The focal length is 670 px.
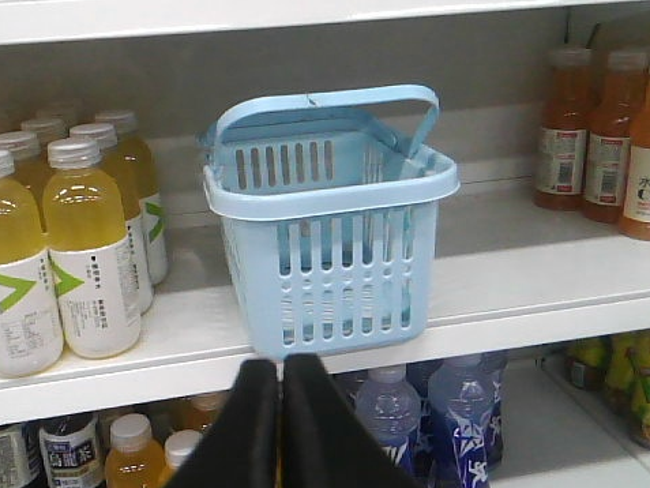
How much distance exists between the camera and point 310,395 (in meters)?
0.101

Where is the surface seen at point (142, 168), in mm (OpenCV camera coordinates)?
(-182, -75, 660)

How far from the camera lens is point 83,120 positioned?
83.0 centimetres

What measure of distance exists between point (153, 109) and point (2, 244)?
377mm

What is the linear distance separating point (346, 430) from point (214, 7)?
1.429 feet

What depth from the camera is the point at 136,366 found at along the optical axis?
56.8 cm

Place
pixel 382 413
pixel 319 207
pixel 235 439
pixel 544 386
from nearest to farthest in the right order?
pixel 235 439 < pixel 319 207 < pixel 382 413 < pixel 544 386

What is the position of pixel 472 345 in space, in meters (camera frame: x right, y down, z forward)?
(0.134, 0.093, 0.631)

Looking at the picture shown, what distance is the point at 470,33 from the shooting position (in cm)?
90.0

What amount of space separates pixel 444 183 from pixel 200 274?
328mm

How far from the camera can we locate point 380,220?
520 millimetres

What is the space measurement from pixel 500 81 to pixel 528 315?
41.4 cm

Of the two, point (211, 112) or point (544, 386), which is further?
point (544, 386)

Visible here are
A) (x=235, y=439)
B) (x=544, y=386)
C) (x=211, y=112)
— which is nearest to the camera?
(x=235, y=439)

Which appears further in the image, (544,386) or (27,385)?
(544,386)

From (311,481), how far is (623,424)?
991 mm

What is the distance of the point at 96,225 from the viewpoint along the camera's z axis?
53.4 cm

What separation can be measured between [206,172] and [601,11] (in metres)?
0.635

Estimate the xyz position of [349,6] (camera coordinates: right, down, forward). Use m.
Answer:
(0.018, -0.175, 0.497)

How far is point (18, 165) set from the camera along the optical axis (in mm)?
549

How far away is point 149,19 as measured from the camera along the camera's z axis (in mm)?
464

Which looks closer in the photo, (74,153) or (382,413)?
(74,153)

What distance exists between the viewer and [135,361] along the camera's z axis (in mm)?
570
